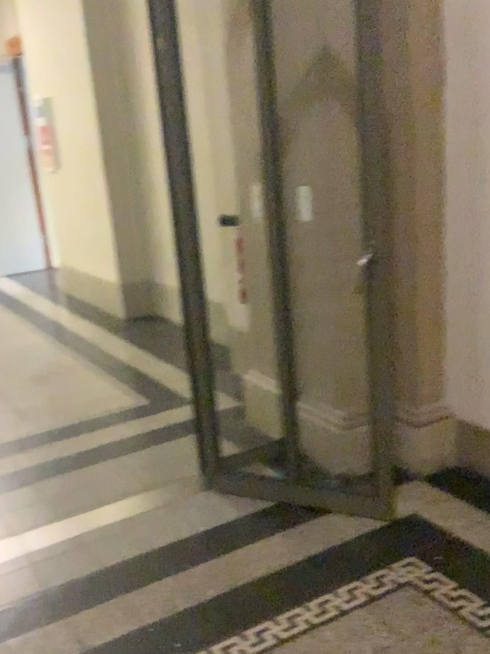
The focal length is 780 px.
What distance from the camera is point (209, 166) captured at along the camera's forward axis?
4.72 meters

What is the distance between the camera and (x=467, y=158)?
2989 mm

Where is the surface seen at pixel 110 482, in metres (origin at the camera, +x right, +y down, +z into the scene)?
(-0.60, 0.69, 3.48)

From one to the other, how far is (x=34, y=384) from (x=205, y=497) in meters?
1.98

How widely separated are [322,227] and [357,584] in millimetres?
1418

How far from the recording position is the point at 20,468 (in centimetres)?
370

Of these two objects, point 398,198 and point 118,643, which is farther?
point 398,198

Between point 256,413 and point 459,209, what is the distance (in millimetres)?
1384

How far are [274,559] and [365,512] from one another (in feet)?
1.54

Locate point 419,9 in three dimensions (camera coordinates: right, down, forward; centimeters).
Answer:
(64, -117, 290)

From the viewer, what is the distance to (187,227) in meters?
3.03

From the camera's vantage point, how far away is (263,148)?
3.41 meters

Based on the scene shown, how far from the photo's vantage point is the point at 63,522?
3.15 meters

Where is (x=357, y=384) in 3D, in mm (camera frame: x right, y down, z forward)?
(472, 240, 3264)

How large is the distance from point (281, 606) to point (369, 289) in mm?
1204

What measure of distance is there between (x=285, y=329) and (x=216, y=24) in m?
1.74

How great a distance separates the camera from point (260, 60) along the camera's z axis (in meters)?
3.16

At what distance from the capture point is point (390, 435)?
3.31 metres

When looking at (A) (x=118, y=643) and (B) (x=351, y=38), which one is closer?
(A) (x=118, y=643)

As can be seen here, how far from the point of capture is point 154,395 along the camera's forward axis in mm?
4529
